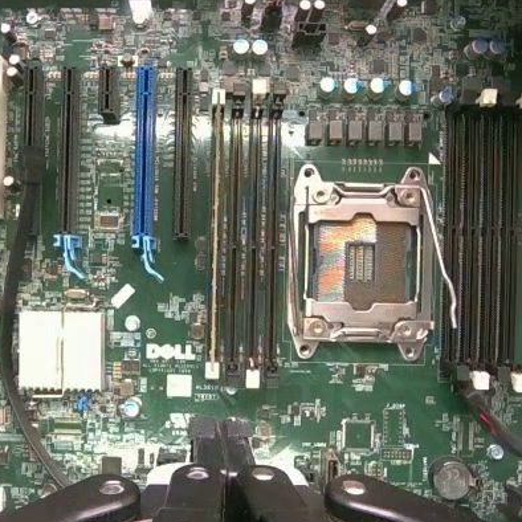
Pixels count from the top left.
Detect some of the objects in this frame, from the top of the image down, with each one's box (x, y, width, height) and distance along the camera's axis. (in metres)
- black expansion slot: [23, 62, 23, 175], 0.276 m
- blue PCI slot: [131, 65, 33, 217], 0.268 m
- black RAM slot: [98, 66, 23, 59], 0.277 m
- black RAM slot: [57, 68, 24, 167], 0.278 m
- black RAM slot: [174, 69, 21, 171], 0.277 m
- black expansion slot: [223, 81, 22, 299], 0.277 m
- black expansion slot: [264, 82, 23, 304], 0.262 m
- black RAM slot: [207, 103, 17, 261], 0.259 m
- silver CPU socket: [287, 164, 150, 198], 0.277 m

